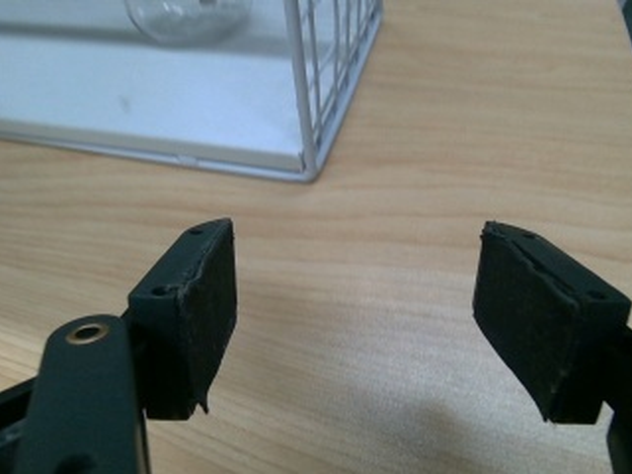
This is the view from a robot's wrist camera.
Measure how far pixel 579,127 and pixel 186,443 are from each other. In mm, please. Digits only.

206

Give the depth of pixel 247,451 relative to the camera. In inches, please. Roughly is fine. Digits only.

5

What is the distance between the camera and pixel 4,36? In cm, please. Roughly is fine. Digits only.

27

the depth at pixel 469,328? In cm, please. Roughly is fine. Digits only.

14

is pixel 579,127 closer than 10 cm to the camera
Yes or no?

no

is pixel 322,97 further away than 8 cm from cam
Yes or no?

yes

